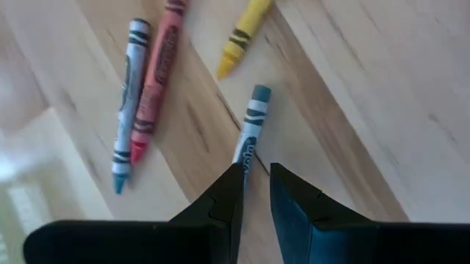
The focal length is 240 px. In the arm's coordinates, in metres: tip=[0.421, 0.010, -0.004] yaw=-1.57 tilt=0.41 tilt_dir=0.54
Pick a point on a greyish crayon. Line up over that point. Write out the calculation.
Greyish crayon: pixel (250, 132)
Where the gripper would land: (259, 173)
Error right in the image ≈ -0.003 m
Error up in the image ≈ 0.020 m
Image right, in the arm's axes = (cos(yaw), sin(yaw)) = (cos(-1.57), sin(-1.57)) = (0.001, -1.000)
Image up, in the arm's axes = (-sin(yaw), cos(yaw)) = (1.000, 0.001)
Move = error right × image right + error up × image up = -0.003 × (0.001, -1.000) + 0.020 × (1.000, 0.001) = (0.020, 0.003) m
Target = tip + move = (0.421, 0.010) + (0.020, 0.003) = (0.441, 0.013) m
Length of the move = √(0.020² + 0.003²) = 0.02022 m
Lined up already (within 0.02 m)? 0.02022 ≥ 0.02, so no
